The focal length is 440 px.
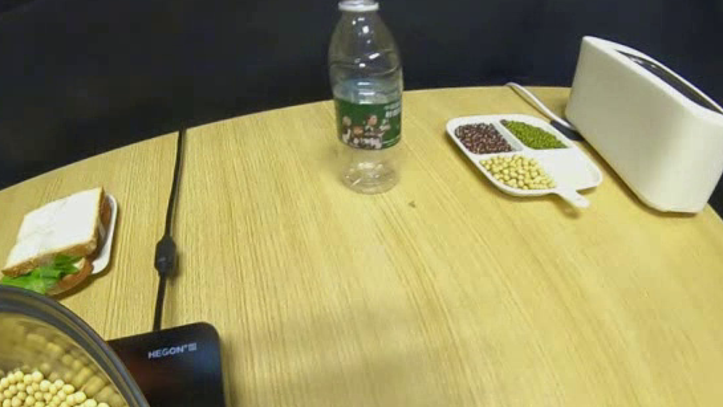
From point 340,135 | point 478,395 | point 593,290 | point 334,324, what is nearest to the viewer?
point 478,395

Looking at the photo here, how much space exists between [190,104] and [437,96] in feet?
1.145

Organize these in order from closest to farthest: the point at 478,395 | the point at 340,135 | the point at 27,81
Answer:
the point at 478,395
the point at 340,135
the point at 27,81

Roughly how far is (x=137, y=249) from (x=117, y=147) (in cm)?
30.1

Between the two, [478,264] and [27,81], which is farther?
[27,81]

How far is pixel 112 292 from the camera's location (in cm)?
31.7

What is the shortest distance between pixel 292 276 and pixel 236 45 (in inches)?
15.15

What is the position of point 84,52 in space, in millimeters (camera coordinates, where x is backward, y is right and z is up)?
(-456, -335, 258)

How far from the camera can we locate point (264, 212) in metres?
0.400

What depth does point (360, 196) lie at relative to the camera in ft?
1.372

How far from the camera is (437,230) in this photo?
0.382 m

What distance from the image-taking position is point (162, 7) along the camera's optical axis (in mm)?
459

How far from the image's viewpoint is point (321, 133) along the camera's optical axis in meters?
0.519

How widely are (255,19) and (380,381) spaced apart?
0.505 meters

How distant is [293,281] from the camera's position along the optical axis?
1.084 ft

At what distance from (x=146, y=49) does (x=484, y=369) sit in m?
0.556

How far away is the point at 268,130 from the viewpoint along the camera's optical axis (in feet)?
1.737

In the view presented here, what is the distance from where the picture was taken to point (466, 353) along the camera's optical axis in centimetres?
28.1

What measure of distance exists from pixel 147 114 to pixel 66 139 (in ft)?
0.441

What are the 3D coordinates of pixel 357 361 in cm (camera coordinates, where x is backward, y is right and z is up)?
(-27.4, 0.1, -12.0)

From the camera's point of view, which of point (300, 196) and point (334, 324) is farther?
point (300, 196)

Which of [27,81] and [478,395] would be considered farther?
[27,81]

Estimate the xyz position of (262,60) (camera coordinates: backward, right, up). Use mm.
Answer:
(-559, -120, 231)
